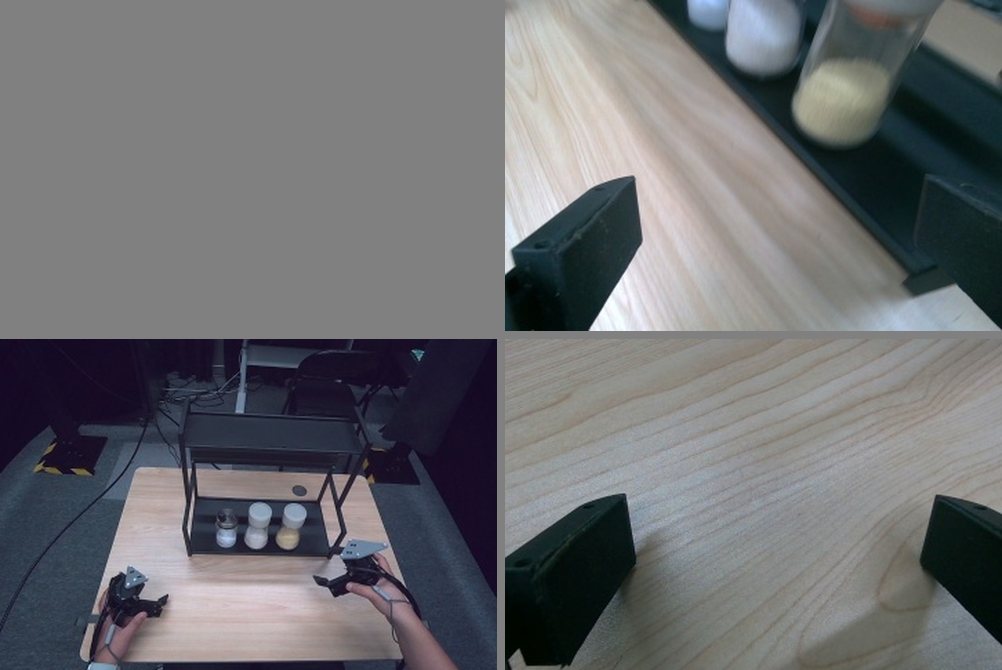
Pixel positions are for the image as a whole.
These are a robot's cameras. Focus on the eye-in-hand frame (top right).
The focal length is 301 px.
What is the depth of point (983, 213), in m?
0.069
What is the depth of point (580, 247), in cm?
6.2
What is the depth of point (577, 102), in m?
0.241
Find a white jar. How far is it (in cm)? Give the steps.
Position in the image: (763, 35)
Opposite edges: (725, 39), (801, 39)
Apparent span = 801 - 725 = 76 px
Physical span ≈ 6.0 cm
Distance from the camera = focal length * physical span / apparent span = 301 * 6.0 / 76 = 23.8 cm
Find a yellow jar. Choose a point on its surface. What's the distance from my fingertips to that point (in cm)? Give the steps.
Where the fingertips would meet: pixel (772, 189), depth ≈ 11.2 cm
Yellow jar: pixel (842, 83), depth ≈ 17.9 cm
Forward = object depth - fingertip depth = 17.9 - 11.2 = 6.7 cm
Right of the fingertips ≈ 4.7 cm
Down from the fingertips ≈ -5.8 cm
Distance = sqrt(forward^2 + right^2 + down^2) = sqrt(6.7^2 + 4.7^2 + (-5.8)^2) = 10.0 cm
